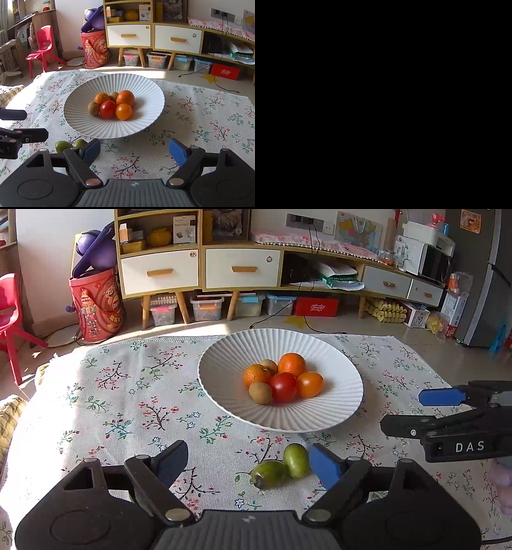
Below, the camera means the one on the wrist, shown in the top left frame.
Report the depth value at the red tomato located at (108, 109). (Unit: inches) 10.7
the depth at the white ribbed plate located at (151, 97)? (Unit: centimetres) 29.7
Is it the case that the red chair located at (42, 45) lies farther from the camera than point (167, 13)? yes
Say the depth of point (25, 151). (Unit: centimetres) 22.8
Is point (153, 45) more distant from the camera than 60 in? no
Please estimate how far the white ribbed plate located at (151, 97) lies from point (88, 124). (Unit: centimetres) 14.0
